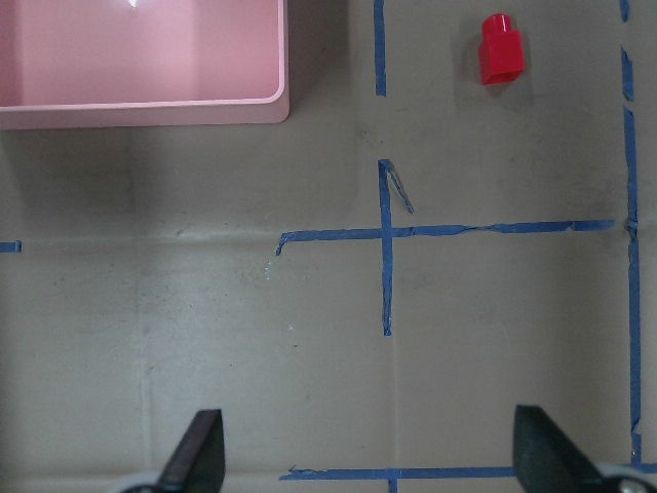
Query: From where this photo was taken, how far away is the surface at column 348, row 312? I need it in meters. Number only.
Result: 0.474
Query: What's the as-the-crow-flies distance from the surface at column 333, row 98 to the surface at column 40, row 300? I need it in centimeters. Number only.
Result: 36.1
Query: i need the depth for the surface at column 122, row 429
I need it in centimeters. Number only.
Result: 48.6
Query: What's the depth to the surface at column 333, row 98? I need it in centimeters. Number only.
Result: 47.0
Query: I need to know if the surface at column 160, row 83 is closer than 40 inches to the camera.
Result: yep
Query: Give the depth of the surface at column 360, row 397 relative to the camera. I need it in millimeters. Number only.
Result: 476
